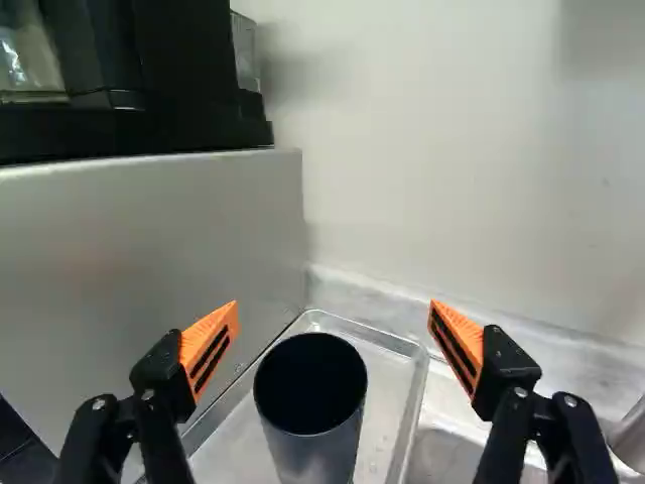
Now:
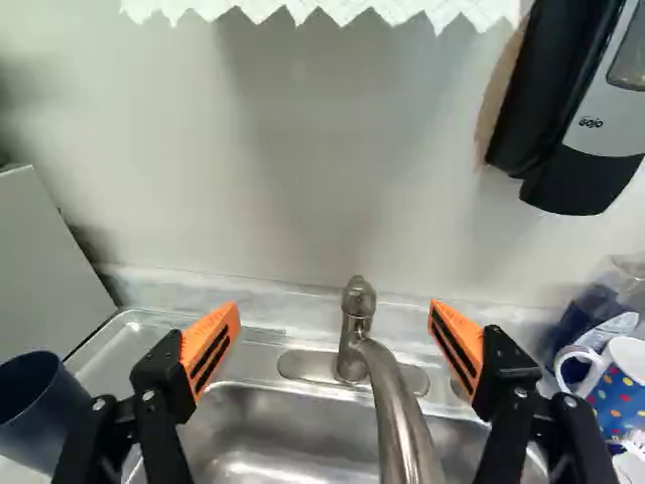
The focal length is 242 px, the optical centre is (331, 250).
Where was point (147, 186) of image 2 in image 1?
[385, 183]
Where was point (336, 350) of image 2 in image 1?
hidden
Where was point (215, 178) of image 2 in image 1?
[477, 178]
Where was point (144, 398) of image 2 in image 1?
on the gripper
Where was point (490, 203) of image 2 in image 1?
out of view
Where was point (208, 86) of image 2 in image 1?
[521, 72]
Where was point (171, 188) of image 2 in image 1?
[413, 186]
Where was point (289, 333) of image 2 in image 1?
hidden
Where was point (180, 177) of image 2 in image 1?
[431, 175]
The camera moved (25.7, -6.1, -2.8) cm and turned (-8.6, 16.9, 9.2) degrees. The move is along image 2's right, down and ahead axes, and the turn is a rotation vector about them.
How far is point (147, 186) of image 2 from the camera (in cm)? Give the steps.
Match in image 1: (385, 183)
Lens distortion: small
Corrected for the turn = (385, 183) rotated by (8.6, -16.9, -9.2) degrees = (299, 141)
Parallax in x = 299 - 147 = 152 px
Pixels from centre = 299 - 331 = -32 px
Depth = (focal length * move right - pixels from centre * move ahead) / parallax = (242 * 25.7 - (-32) * (-2.8)) / 152 = (6219.4 - 89.6) / 152 = 6129.8 / 152 = 40.3 cm
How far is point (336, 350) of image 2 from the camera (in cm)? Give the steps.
Match in image 1: hidden, so can't triangulate
Depth by eye ~ 45.0 cm
